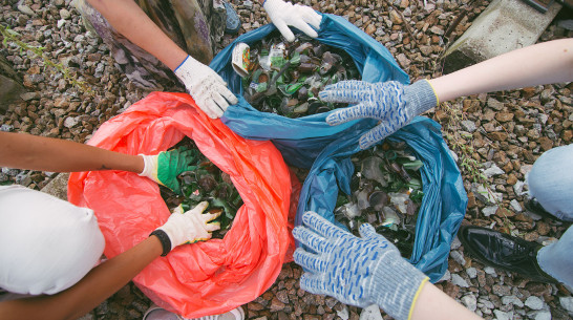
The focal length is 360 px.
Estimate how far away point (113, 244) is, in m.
0.844
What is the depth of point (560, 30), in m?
1.041
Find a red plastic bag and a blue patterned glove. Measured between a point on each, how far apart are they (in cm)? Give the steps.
Red plastic bag: pixel (148, 210), depth: about 88.9 cm
Blue patterned glove: pixel (379, 105), depth: about 74.6 cm
Difference across the image: about 58.6 cm
Depth difference = 88.9 - 74.6 = 14.3 cm
Total distance = sqrt(difference across the image^2 + depth difference^2) = sqrt(58.6^2 + 14.3^2) = 60.3 cm
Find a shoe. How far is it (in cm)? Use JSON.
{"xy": [504, 252], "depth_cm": 87.6}
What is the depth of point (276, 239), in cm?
79.1
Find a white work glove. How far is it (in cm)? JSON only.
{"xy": [187, 227], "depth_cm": 83.4}
